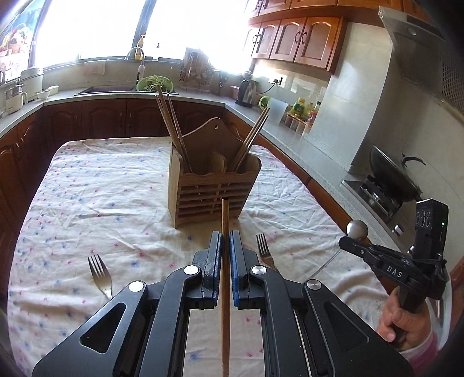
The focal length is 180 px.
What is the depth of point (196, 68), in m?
1.30
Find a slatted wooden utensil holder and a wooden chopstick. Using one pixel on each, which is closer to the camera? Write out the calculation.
Slatted wooden utensil holder: at (195, 195), depth ≈ 29.1 cm
Wooden chopstick: at (224, 291), depth ≈ 10.9 cm
Comparison: 10.9 < 29.1
Answer: wooden chopstick
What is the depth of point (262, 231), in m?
0.37
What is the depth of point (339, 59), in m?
0.65
